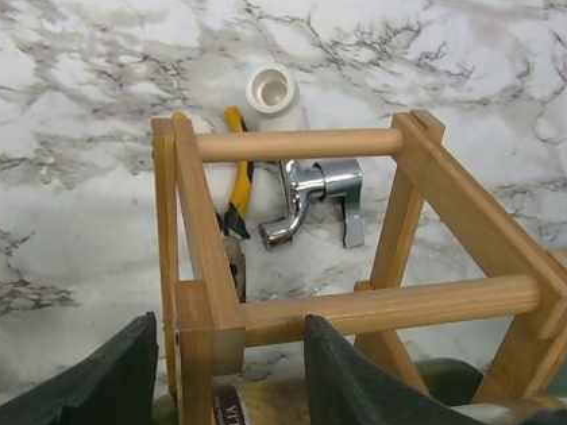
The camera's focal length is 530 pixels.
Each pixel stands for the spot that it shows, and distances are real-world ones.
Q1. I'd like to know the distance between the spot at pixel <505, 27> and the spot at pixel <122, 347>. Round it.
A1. They're about 47 cm apart.

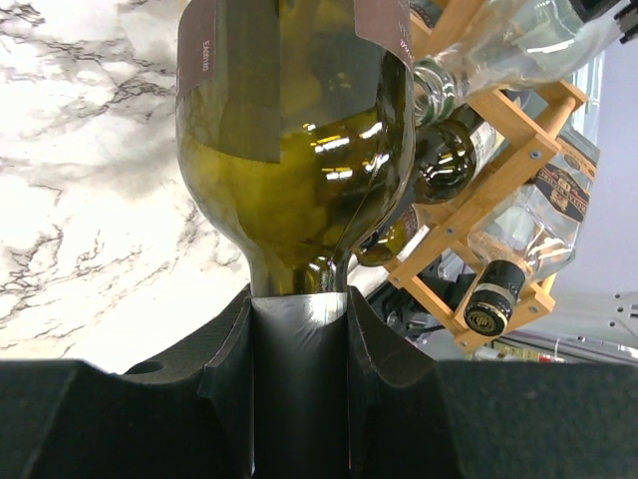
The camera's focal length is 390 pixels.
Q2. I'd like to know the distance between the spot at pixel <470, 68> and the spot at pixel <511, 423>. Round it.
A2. They're about 22 cm apart.

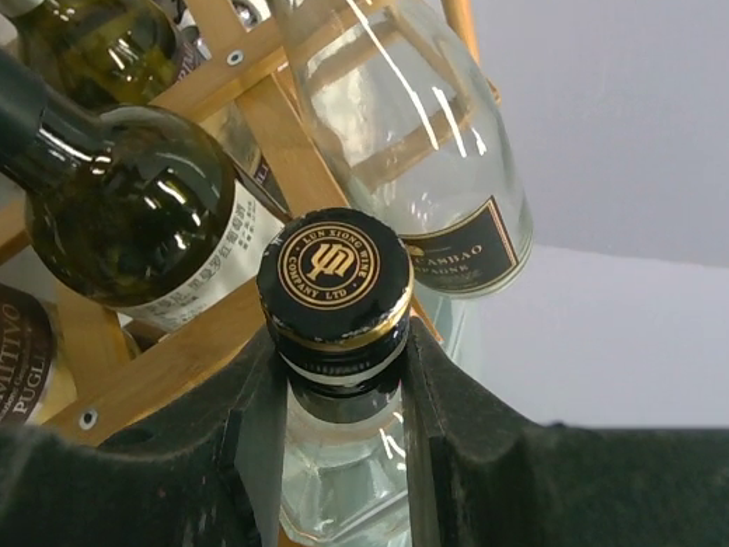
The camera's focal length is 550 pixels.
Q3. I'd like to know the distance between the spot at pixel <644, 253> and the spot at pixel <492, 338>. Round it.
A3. They're about 25 cm apart.

